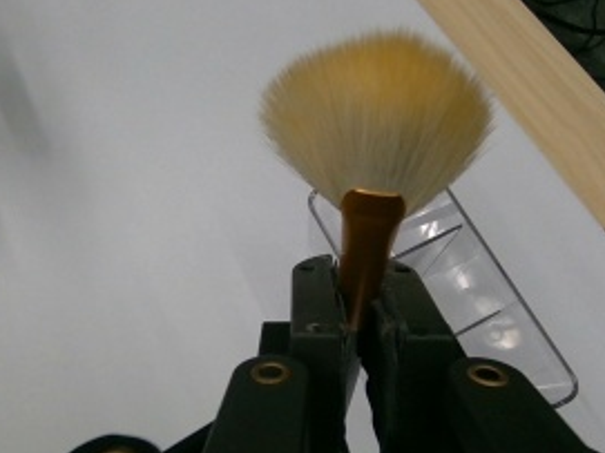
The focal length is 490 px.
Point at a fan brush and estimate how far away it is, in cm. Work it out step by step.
Pixel: (371, 148)
Endpoints: (324, 195), (486, 126)
Size in pixels = √((486 − 324)² + (195 − 126)²) = 176 px
Physical size ≈ 2.9 cm
Depth = focal length × physical size / size in pixels = 490 × 2.9 / 176 = 8.1 cm
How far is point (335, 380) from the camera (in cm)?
7.6
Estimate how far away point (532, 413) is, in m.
0.060
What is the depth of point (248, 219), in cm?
32.8
